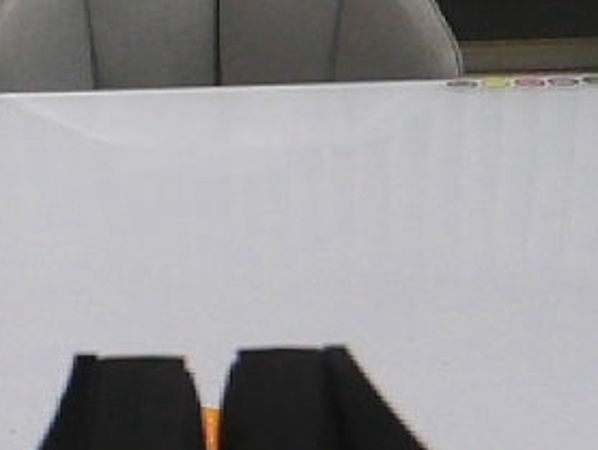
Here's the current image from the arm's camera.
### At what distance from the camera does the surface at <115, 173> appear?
roughly 72.4 centimeters

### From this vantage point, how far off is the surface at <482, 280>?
roughly 58.9 centimeters

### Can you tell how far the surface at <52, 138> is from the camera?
roughly 78.4 centimeters

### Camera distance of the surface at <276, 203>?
roughly 68.1 centimeters

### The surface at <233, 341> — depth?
roughly 52.6 centimeters

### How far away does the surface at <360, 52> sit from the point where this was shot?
roughly 100.2 centimeters

